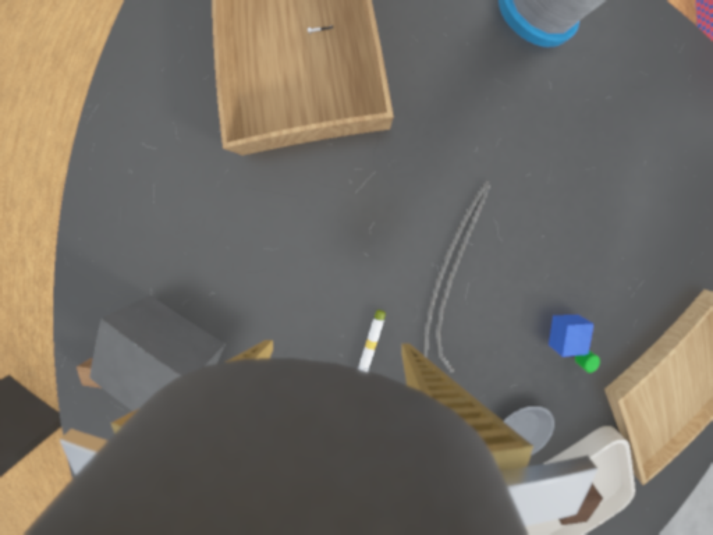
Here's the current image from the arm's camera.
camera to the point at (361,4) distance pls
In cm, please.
~28.8 cm.
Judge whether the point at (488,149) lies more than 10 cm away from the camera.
Yep.
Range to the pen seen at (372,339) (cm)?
~34.0 cm.
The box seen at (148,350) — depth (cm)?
~27.2 cm.
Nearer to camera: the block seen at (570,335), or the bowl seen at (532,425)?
The block.
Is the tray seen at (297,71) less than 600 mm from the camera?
Yep.
